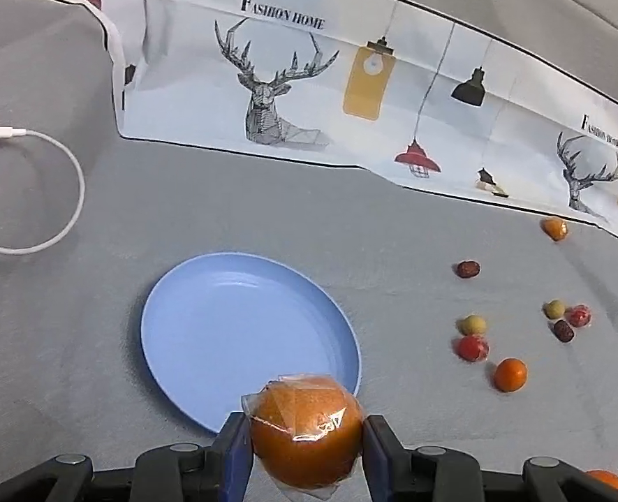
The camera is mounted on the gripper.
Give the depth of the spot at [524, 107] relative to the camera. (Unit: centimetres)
~80.6 cm
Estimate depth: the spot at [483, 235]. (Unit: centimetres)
~72.3 cm
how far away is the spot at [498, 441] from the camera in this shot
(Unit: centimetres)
~47.6 cm
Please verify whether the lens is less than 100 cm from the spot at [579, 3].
yes
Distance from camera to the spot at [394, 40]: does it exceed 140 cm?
no
